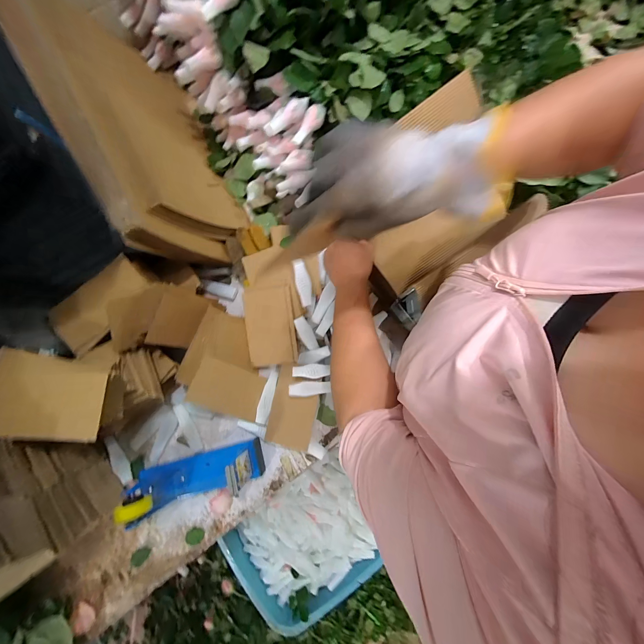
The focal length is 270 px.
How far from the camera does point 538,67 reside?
1.753 ft

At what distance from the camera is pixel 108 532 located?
49.9 cm

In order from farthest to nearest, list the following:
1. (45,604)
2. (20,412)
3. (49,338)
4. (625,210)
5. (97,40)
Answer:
1. (97,40)
2. (45,604)
3. (49,338)
4. (20,412)
5. (625,210)

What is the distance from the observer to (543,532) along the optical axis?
0.115 meters

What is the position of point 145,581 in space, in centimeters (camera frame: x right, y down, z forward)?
(-31.2, 45.9, 47.8)

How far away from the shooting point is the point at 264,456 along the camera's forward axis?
49.5 centimetres

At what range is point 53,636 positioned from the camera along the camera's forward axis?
0.440m

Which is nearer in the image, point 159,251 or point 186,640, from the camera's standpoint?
point 159,251

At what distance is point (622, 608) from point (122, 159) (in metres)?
0.618

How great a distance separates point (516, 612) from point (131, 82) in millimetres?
875

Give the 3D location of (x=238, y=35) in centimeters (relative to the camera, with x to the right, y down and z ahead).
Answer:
(-14.0, -48.2, 45.5)

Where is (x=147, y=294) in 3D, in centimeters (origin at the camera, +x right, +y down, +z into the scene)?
(-26.0, -4.0, 40.1)

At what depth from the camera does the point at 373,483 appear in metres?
0.227

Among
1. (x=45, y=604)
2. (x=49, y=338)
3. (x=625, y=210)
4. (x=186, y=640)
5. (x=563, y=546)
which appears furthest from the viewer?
(x=186, y=640)

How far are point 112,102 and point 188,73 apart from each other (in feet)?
0.460

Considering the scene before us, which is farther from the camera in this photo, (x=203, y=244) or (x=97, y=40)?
(x=97, y=40)

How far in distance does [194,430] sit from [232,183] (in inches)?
19.80

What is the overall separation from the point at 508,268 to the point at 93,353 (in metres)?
0.522

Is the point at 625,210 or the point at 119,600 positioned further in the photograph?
the point at 119,600

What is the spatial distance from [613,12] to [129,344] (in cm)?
124.9

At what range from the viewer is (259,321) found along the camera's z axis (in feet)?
1.598

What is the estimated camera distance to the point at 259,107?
0.542 m

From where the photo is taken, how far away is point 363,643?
54.56 inches
